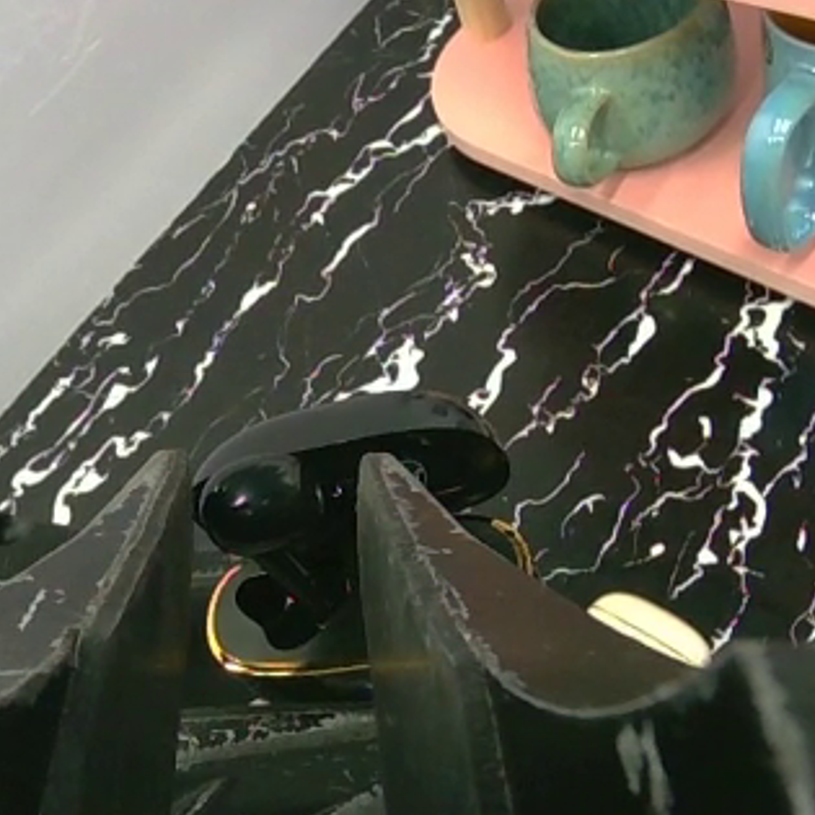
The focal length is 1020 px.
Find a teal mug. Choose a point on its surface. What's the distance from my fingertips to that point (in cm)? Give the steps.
Where the fingertips would meet: at (267, 479), depth ≈ 14.9 cm
Teal mug: at (627, 53), depth ≈ 48.6 cm
Ahead = object depth - fingertip depth = 48.6 - 14.9 = 33.7 cm
Right of the fingertips ≈ 16.9 cm
Down from the fingertips ≈ -16.1 cm
Total distance = sqrt(ahead^2 + right^2 + down^2) = sqrt(33.7^2 + 16.9^2 + (-16.1)^2) = 41.0 cm
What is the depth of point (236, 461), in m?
0.160
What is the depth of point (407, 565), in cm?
10.0
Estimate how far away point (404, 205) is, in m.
0.649
